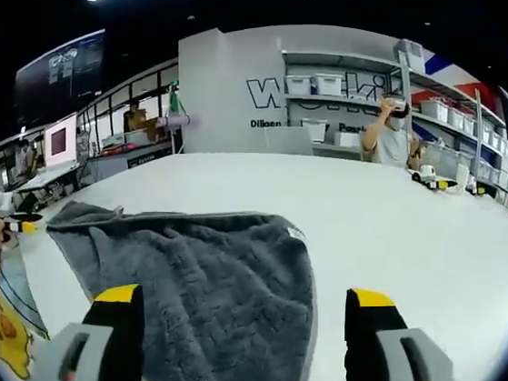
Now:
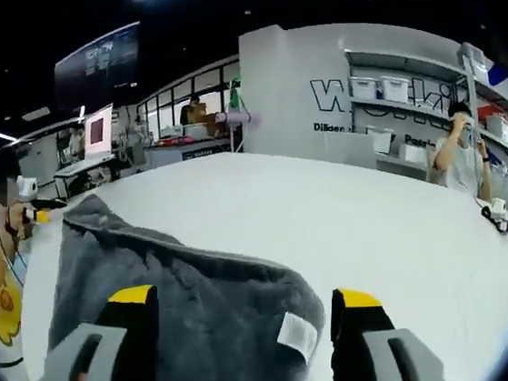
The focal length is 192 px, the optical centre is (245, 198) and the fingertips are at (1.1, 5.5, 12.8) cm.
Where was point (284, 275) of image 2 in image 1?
[274, 217]
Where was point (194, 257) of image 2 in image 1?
[209, 220]
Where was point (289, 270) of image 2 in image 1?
[275, 215]
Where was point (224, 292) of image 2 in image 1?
[236, 240]
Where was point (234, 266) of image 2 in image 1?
[240, 219]
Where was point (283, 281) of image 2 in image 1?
[275, 220]
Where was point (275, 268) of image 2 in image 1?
[265, 215]
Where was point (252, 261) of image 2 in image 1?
[249, 214]
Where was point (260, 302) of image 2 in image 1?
[264, 236]
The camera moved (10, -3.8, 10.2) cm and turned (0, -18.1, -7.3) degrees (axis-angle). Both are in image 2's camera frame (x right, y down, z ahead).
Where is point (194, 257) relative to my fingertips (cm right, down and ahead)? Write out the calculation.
Match in image 1: (209, 220)
Lens distortion: small
Corrected for the turn = (209, 220) rotated by (0, 18.1, 7.3) degrees = (268, 219)
Disparity in x = 268 − 194 = 74 px
Pixels from centre = 268 − 245 = 23 px
Depth = (focal length × move right − pixels from centre × move ahead) / disparity = (192 × 10 − 23 × 10.2) / 74 = (1920 − 234.6) / 74 = 1685.4 / 74 = 22.8 cm
Right of the camera ≈ -6.4 cm
Down from the camera ≈ 7.4 cm
From the fingertips = (right, down, depth) − fingertips = (-6.4, 7.4, 22.8) − (1.1, 5.5, 12.8) = (-7.5, 1.9, 10.0) cm
Between the fingers? no
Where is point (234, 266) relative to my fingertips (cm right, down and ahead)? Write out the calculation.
Match in image 1: (240, 219)
Lens distortion: small
Corrected for the turn = (240, 219) rotated by (0, 18.1, 7.3) degrees = (299, 223)
Disparity in x = 299 − 234 = 65 px
Pixels from centre = 299 − 245 = 54 px
Depth = (focal length × move right − pixels from centre × move ahead) / disparity = (192 × 10 − 54 × 10.2) / 65 = (1920 − 550.8) / 65 = 1369.2 / 65 = 21.1 cm
Right of the camera ≈ -1.2 cm
Down from the camera ≈ 7.9 cm
From the fingertips = (right, down, depth) − fingertips = (-1.2, 7.9, 21.1) − (1.1, 5.5, 12.8) = (-2.3, 2.4, 8.3) cm
Between the fingers? no
